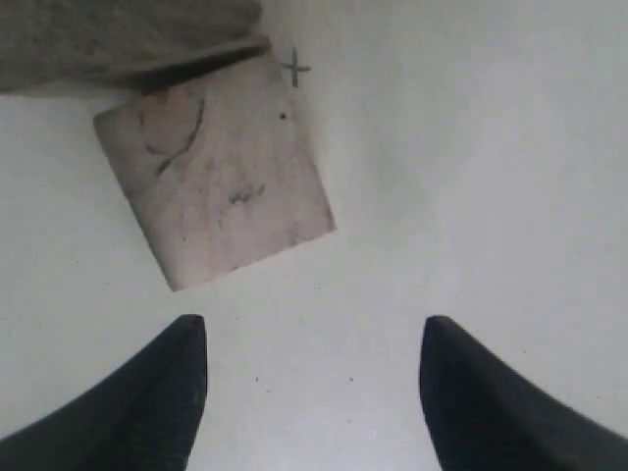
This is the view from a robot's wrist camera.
Prompt: Ranking the spot at pixel column 317, row 60 and the spot at pixel column 94, row 27 by distance from the camera, which comes out farther?
Response: The spot at pixel column 317, row 60.

Prompt: What distance is there between the spot at pixel column 94, row 27 and the spot at pixel column 249, row 290 in centimetres?
Response: 8.4 cm.

Prompt: What's the range from the camera to the spot at pixel column 326, row 365 in centimetres?
Response: 14.9 cm.

Prompt: For this photo, is the spot at pixel column 86, row 456 or the spot at pixel column 249, row 290 closer to the camera?
Response: The spot at pixel column 86, row 456.

Prompt: Depth estimate for the spot at pixel column 249, row 385, please. Use centimetres.
Response: 14.9 cm.

